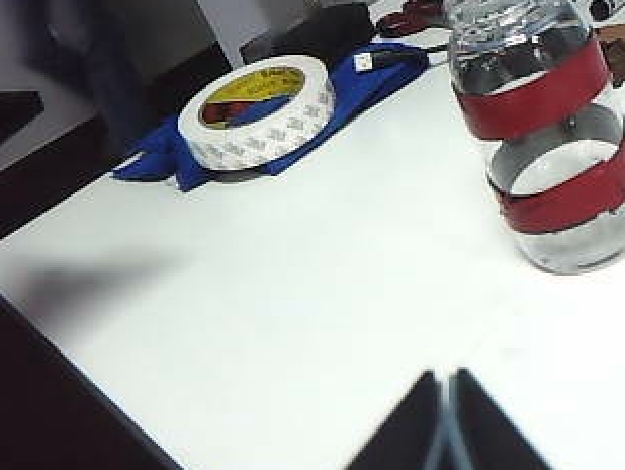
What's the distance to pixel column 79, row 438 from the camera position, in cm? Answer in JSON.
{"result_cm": 203.8}
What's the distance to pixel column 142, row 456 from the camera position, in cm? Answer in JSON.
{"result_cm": 46.6}
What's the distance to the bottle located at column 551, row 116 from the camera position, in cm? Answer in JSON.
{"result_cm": 35.4}
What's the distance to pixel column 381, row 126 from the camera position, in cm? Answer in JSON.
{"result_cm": 63.5}
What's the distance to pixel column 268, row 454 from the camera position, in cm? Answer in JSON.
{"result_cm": 40.5}
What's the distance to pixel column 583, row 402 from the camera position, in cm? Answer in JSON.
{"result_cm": 33.6}
